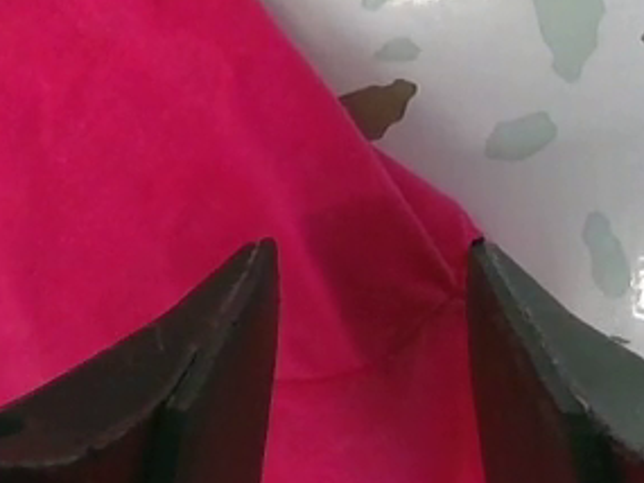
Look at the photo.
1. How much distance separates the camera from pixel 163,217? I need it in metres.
0.183
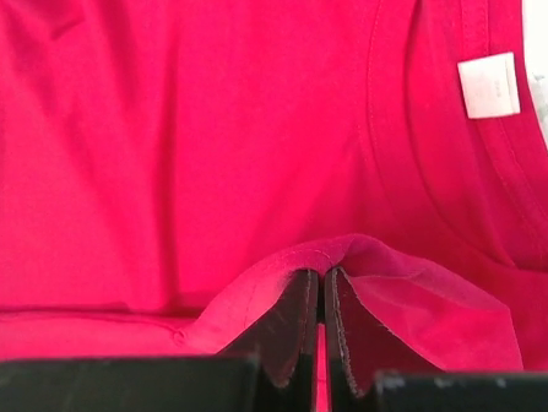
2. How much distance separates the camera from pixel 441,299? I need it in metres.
0.191
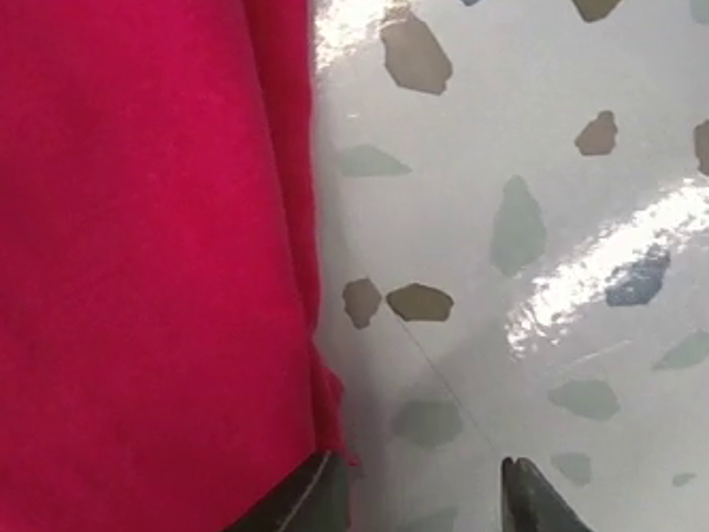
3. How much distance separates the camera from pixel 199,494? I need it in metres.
0.165
